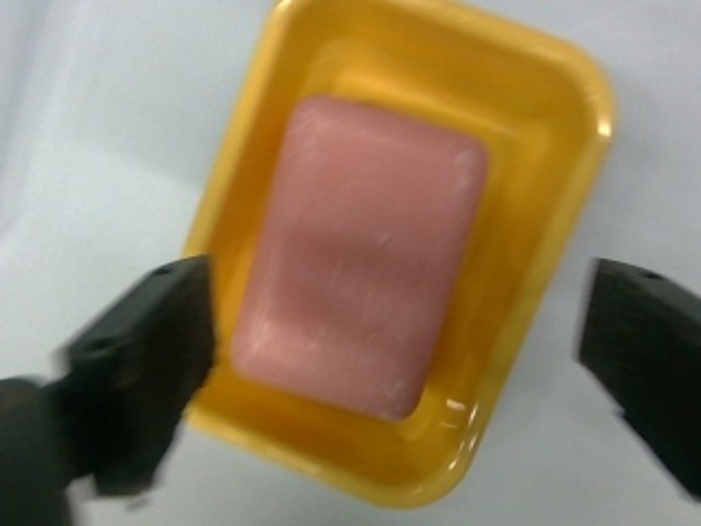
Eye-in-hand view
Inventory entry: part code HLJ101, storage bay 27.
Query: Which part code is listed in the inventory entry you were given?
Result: HLJ101
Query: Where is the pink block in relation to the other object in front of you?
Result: The pink block is in the yellow dish.
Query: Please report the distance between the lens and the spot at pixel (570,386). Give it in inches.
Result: approximately 6.3 inches
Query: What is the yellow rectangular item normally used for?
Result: Holding small items
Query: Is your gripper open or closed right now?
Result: My gripper is open, with its two fingers spread wide apart.
